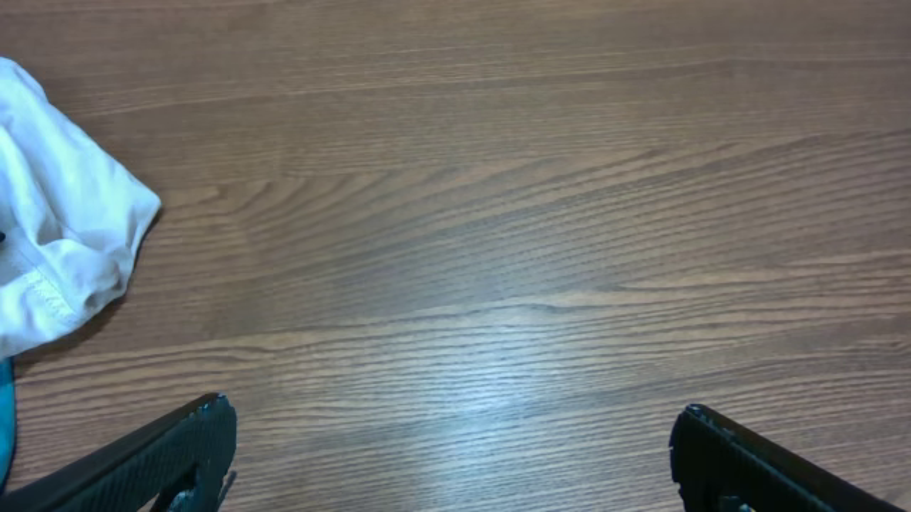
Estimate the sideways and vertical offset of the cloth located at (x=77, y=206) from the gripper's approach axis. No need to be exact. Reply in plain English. You'd move 10in to the left and 1in down.
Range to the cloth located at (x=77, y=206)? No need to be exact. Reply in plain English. Depth: 12in.
